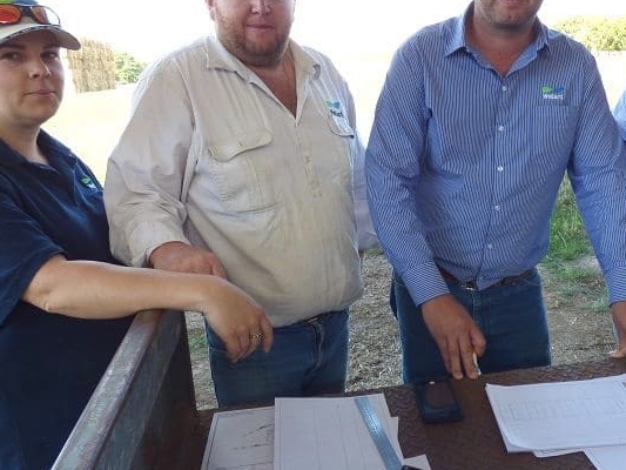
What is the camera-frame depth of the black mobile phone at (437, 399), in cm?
153.2
